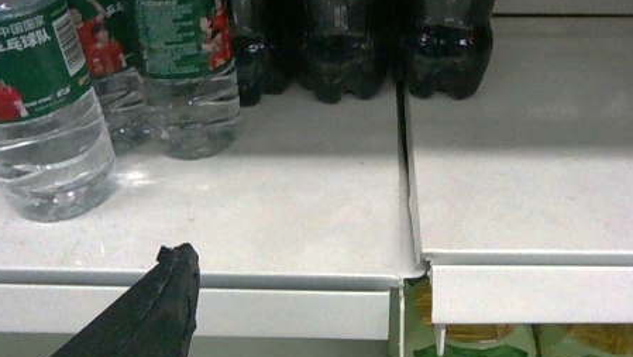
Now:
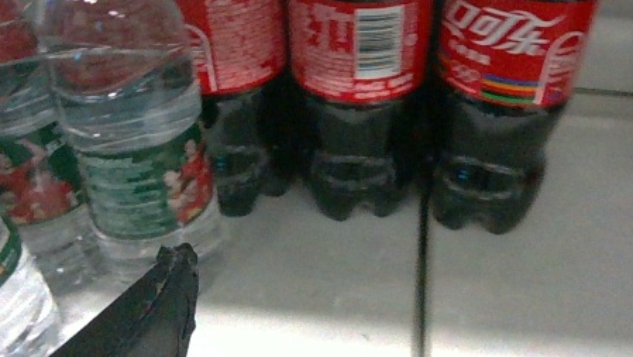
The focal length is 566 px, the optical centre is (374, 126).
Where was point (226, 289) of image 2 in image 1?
[241, 146]
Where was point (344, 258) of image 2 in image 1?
[338, 124]
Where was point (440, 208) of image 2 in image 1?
[412, 82]
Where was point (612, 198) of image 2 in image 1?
[550, 77]
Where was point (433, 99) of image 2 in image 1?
out of view
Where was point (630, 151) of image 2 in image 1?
[564, 51]
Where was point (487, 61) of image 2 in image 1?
out of view
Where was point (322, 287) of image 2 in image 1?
[322, 139]
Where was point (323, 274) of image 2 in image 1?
[322, 132]
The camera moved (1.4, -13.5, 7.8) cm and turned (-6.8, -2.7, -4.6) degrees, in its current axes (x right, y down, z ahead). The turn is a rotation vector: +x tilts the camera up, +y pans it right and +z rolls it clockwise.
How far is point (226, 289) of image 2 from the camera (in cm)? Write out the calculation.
Match in image 1: (241, 146)
Lens distortion: small
Corrected for the turn = (241, 146) rotated by (6.8, 2.7, 4.6) degrees = (270, 69)
Parallax in y = 69 - 289 = -220 px
Pixels from centre = 69 - 126 = -57 px
Depth = (focal length * move down - pixels from centre * move ahead) / parallax = (566 * (-13.5) - (-57) * 7.8) / (-220) = (-7641 - (-444.6)) / (-220) = -7196.4 / (-220) = 32.7 cm
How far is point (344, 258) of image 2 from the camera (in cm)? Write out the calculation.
Match in image 1: (338, 124)
Lens distortion: small
Corrected for the turn = (338, 124) rotated by (6.8, 2.7, 4.6) degrees = (368, 55)
Parallax in y = 55 - 258 = -203 px
Pixels from centre = 55 - 126 = -71 px
Depth = (focal length * move down - pixels from centre * move ahead) / parallax = (566 * (-13.5) - (-71) * 7.8) / (-203) = (-7641 - (-553.8)) / (-203) = -7087.2 / (-203) = 34.9 cm
